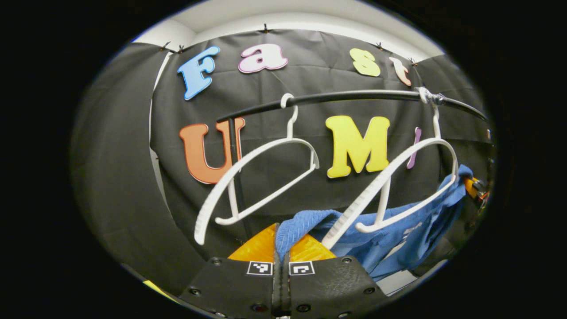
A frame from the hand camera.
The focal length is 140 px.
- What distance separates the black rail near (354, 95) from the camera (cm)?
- approx. 16.1 cm
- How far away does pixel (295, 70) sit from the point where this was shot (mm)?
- approx. 484 mm
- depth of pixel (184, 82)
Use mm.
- approx. 454 mm
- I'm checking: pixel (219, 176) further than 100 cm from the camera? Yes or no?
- no
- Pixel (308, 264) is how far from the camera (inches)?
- approx. 2.4 in
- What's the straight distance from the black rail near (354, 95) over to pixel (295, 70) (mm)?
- approx. 470 mm
